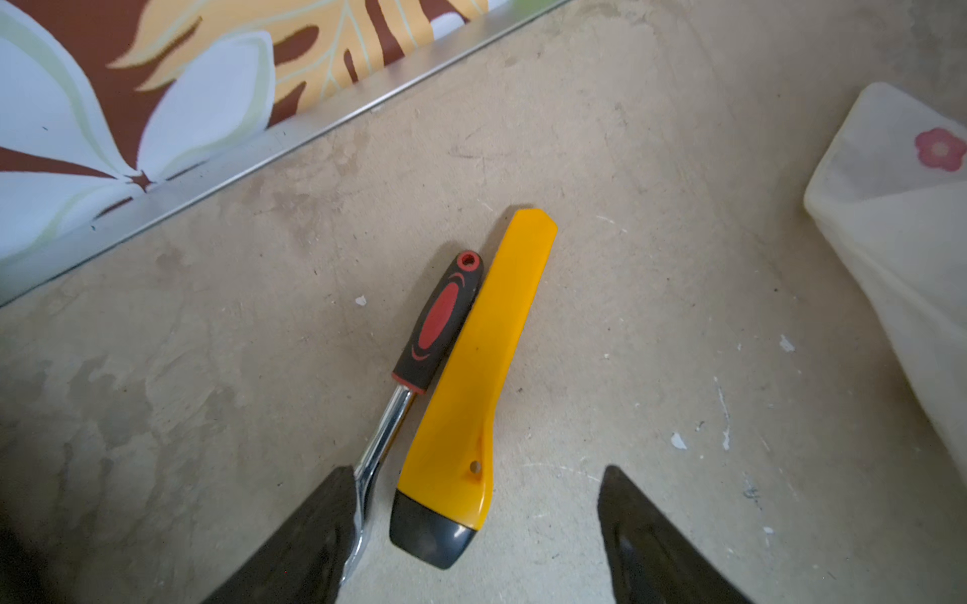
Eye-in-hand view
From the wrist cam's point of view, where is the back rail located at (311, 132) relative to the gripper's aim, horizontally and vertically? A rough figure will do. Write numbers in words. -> ten centimetres to the left / eight centimetres up
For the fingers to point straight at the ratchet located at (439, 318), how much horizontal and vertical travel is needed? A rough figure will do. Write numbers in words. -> two centimetres to the left / one centimetre up
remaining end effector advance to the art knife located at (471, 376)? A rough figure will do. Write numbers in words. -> six centimetres
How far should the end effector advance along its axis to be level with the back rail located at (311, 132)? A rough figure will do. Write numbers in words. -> seventeen centimetres
